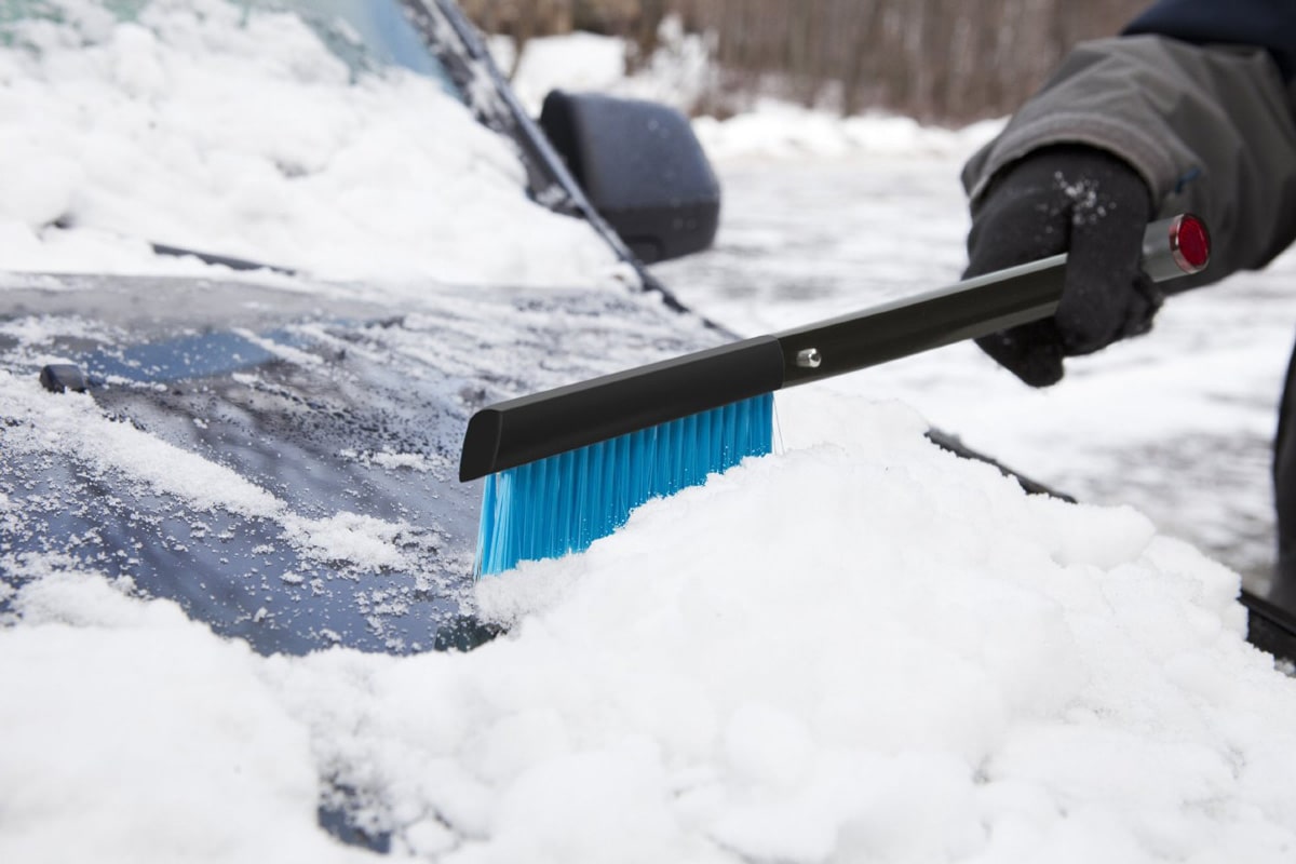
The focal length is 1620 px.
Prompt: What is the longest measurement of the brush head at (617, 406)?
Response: 190 millimetres.

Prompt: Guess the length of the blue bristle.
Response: 195 millimetres.

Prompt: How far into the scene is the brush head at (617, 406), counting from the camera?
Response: 920 millimetres.

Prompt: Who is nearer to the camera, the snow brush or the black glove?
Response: The snow brush.

